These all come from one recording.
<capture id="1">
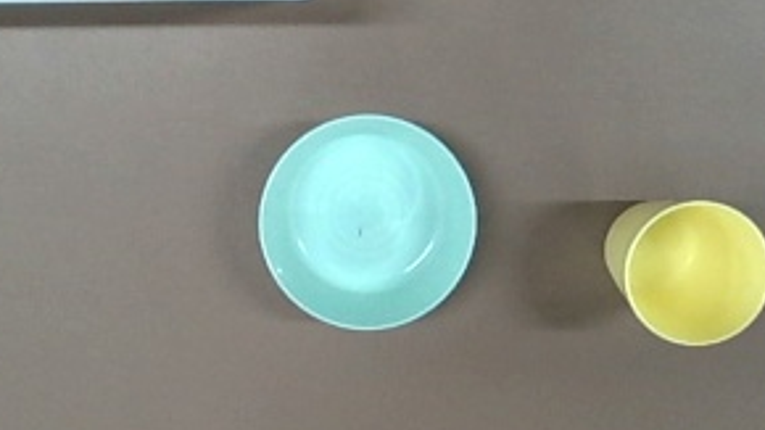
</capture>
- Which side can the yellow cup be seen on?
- Right
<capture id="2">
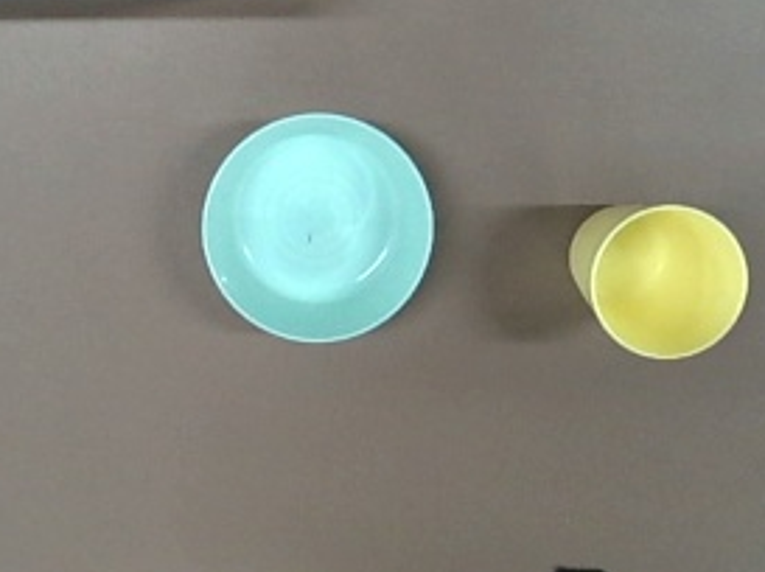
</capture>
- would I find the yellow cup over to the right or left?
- Right
